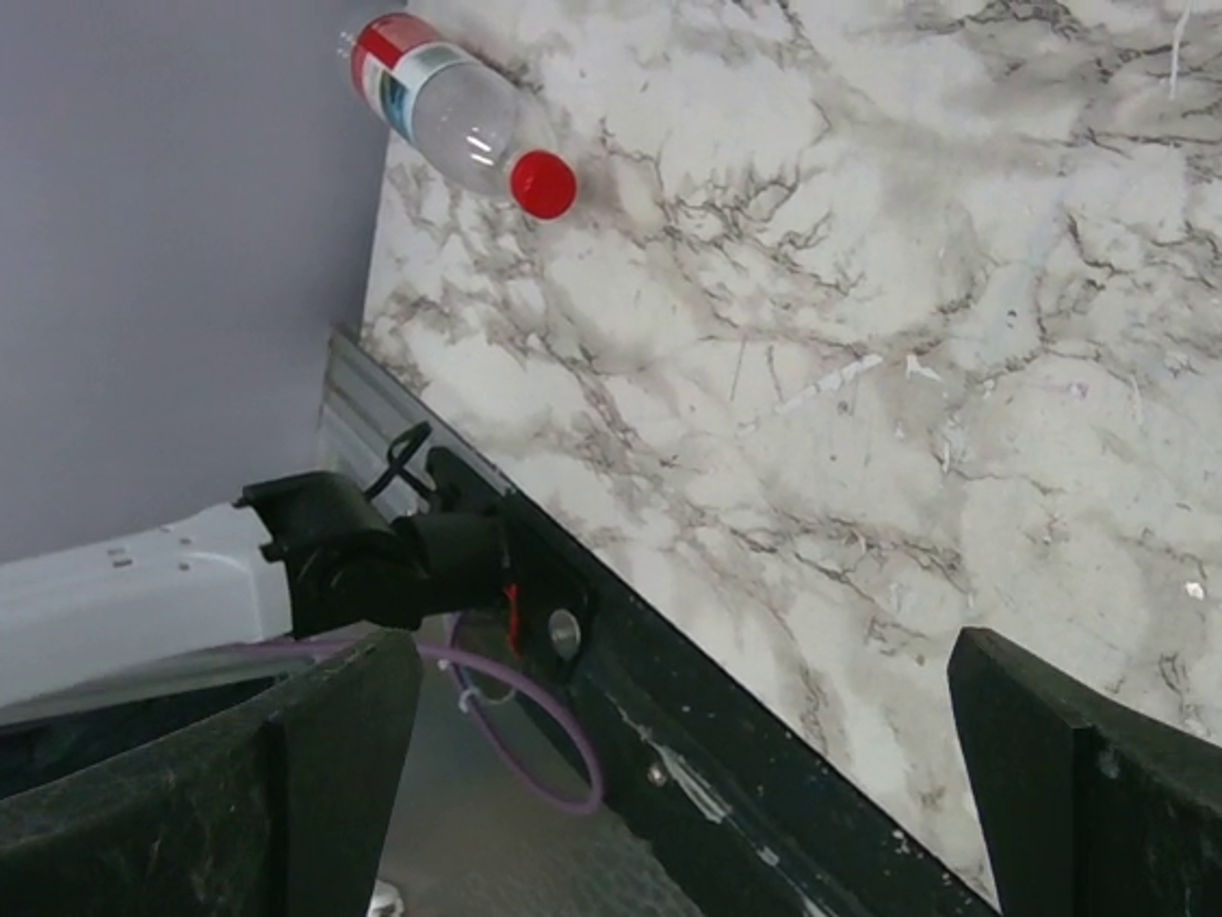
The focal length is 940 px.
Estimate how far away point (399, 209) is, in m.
0.666
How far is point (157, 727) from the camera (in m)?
0.854
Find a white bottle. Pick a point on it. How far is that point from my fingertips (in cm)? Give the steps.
Where the fingertips would meet: at (678, 643), depth ~ 14.9 cm
White bottle: at (456, 109), depth ~ 50.5 cm
Forward = object depth - fingertip depth = 50.5 - 14.9 = 35.6 cm
Right of the fingertips ~ -13.7 cm
Down from the fingertips ~ -24.4 cm
Distance = sqrt(forward**2 + right**2 + down**2) = sqrt(35.6**2 + (-13.7)**2 + (-24.4)**2) = 45.3 cm
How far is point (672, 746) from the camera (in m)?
0.499
